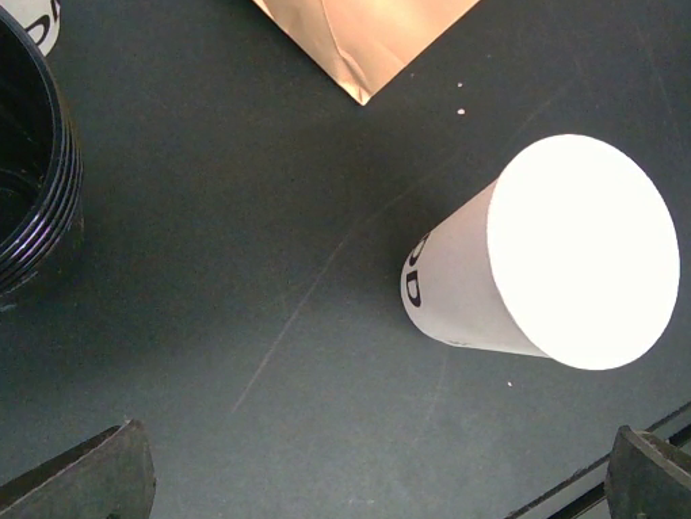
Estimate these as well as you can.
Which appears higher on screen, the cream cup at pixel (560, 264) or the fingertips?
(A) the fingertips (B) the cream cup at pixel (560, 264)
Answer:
B
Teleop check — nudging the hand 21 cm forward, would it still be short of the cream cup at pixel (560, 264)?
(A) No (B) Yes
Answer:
A
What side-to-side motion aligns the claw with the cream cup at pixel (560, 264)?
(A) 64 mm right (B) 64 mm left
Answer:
A
